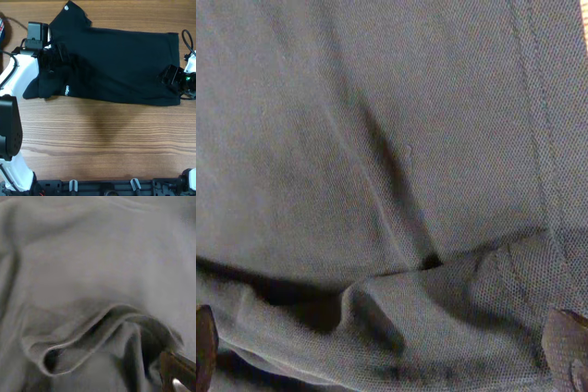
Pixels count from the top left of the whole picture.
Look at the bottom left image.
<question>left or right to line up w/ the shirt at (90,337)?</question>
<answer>Right</answer>
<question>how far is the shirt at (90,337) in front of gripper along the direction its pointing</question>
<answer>2.1 inches</answer>
